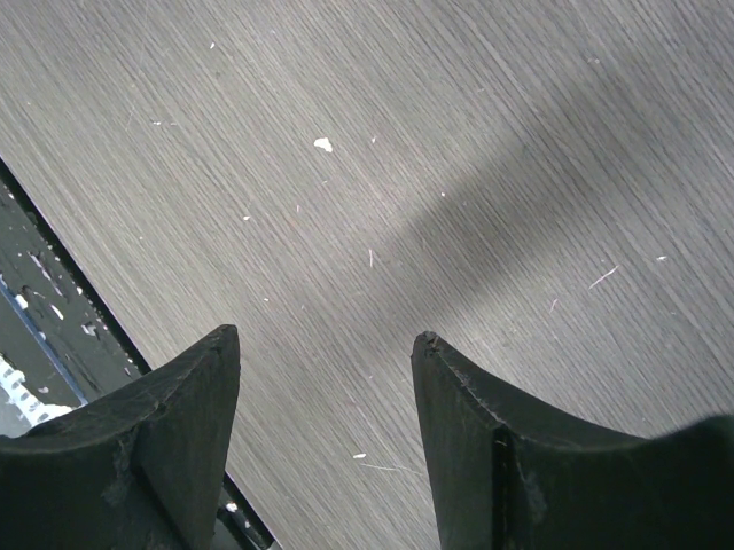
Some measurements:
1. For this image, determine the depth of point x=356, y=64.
around 9.8 in
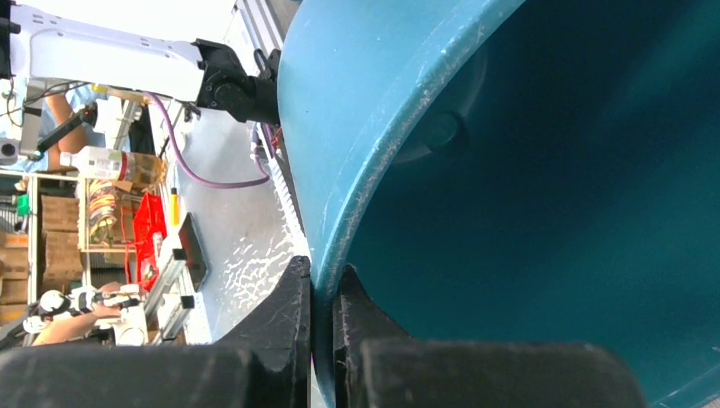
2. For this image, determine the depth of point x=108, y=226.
around 132.0 in
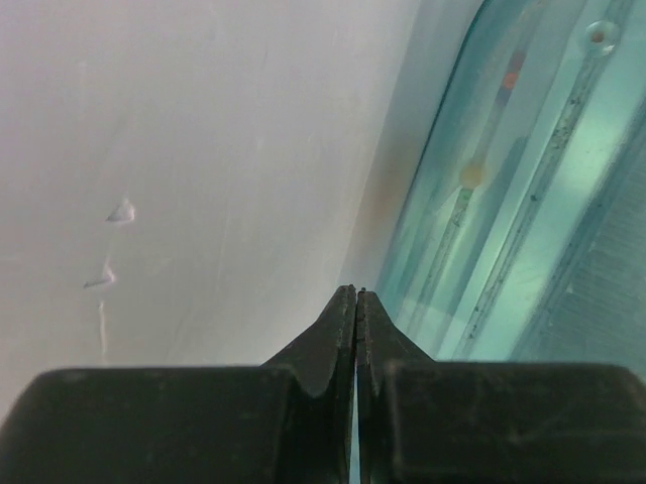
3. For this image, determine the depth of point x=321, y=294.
around 8.4 in
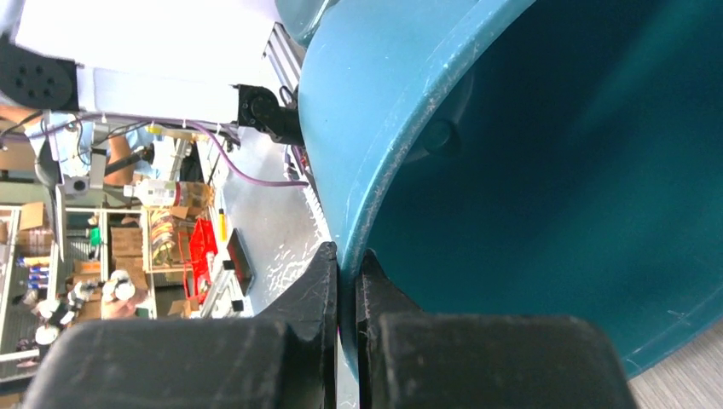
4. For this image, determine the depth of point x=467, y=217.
around 9.2 in
